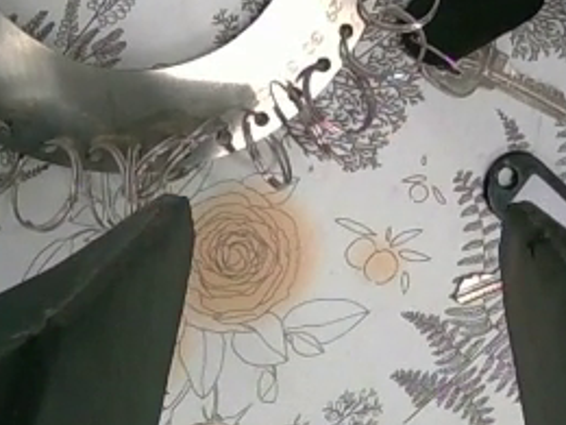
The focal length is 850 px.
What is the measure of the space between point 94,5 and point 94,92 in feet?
0.074

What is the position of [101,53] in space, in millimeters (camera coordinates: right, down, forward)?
(-47, -41, 221)

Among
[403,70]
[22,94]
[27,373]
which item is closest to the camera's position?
[27,373]

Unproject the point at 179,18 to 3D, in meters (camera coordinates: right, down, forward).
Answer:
(-0.027, -0.052, 0.223)

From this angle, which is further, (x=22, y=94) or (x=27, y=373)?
(x=22, y=94)

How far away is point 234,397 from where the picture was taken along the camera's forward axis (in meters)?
0.250

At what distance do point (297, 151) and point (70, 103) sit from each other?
2.45 inches

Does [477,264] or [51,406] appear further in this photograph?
[477,264]

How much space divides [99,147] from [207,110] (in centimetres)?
3.0

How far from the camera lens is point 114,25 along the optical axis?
22.0 centimetres

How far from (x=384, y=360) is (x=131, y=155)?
0.320 feet

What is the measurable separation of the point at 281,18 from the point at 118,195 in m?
0.064

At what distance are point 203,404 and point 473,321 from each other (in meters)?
0.085

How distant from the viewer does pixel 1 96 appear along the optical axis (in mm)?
217

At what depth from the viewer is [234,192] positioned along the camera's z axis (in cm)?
23.7

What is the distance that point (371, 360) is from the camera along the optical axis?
25.8 centimetres

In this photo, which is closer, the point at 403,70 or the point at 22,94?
the point at 22,94

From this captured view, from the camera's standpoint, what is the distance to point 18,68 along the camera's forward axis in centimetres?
21.6

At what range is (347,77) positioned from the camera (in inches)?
9.37

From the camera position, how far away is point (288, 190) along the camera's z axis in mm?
241

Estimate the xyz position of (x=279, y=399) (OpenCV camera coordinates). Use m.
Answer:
(0.000, 0.053, 0.254)

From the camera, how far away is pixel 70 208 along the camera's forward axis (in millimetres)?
227

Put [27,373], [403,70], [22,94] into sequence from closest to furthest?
[27,373]
[22,94]
[403,70]
